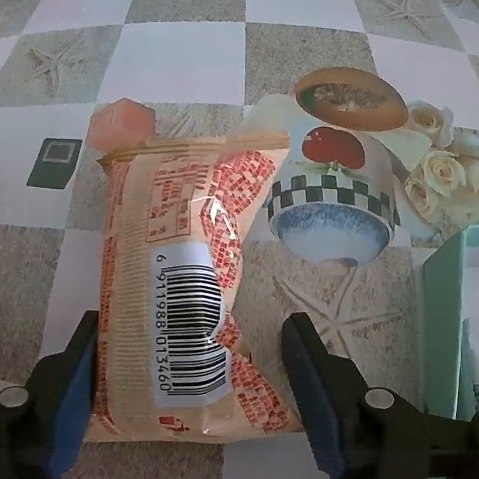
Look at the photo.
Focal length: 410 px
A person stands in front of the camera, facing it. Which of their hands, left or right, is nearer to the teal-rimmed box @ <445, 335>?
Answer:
left
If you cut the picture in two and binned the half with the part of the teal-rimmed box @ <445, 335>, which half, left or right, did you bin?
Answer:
right
